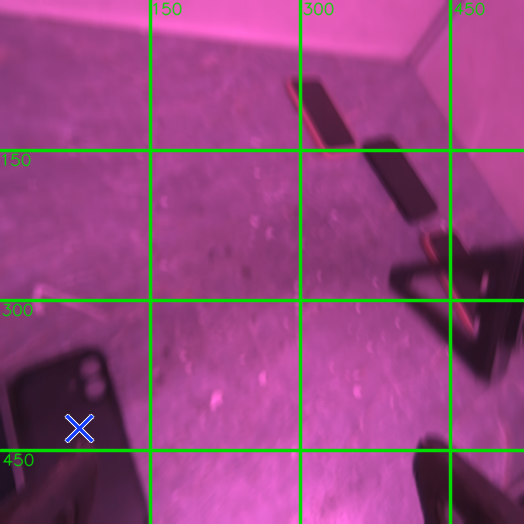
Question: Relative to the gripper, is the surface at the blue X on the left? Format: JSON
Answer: {"answer": true}

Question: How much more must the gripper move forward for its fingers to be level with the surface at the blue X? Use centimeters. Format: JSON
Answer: {"answer_cm": 12.6}

